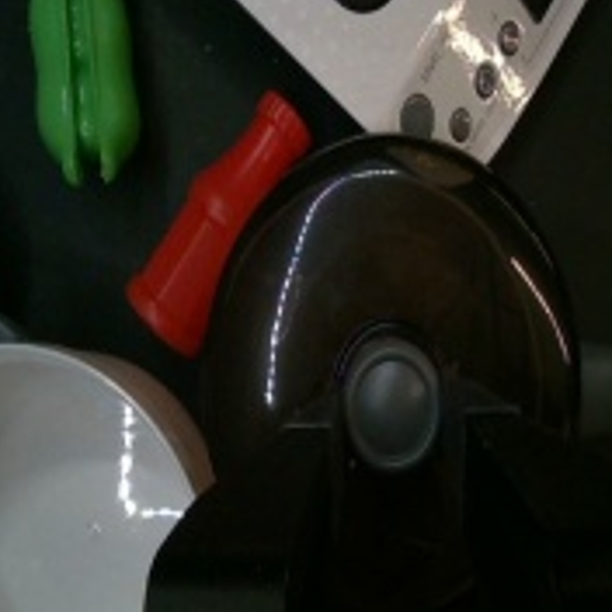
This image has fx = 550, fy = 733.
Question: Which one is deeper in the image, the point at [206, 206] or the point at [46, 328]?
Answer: the point at [46, 328]

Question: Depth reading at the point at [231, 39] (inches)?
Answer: 8.4 in

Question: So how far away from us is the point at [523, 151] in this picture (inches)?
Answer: 8.3 in

